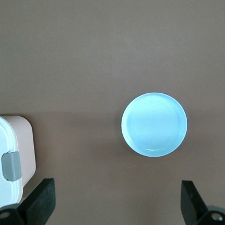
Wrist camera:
Question: Work out how far left or right the grey latch seen at (10, 165) is from the claw. In cm, please. Roughly is fine.
Answer: left 26

Question: how much further does the gripper need to advance to be level with the grey latch seen at (10, 165)
In cm, please. Roughly is fine. Leave out the unit.
Answer: 30

